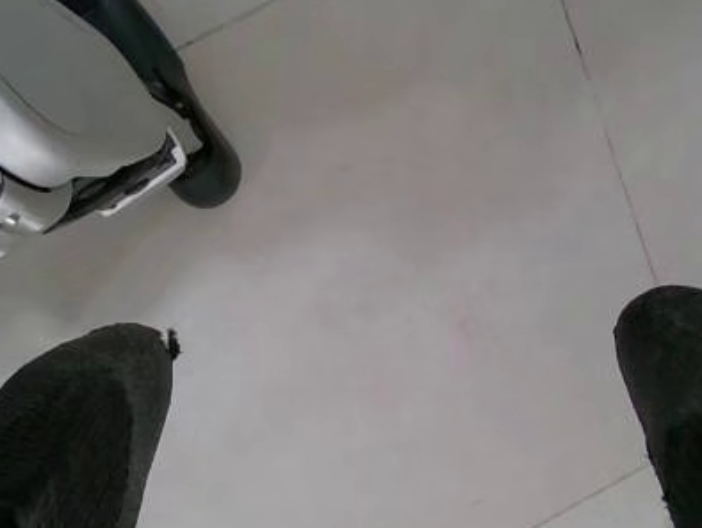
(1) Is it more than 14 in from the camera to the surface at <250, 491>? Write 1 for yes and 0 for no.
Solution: 1
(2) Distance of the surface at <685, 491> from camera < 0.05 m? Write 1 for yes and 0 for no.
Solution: 0
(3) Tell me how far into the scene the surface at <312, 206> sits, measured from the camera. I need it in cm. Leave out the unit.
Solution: 65.2
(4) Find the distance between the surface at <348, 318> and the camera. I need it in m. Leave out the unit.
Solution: 0.692
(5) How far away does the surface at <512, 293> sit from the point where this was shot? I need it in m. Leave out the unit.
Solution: 0.717
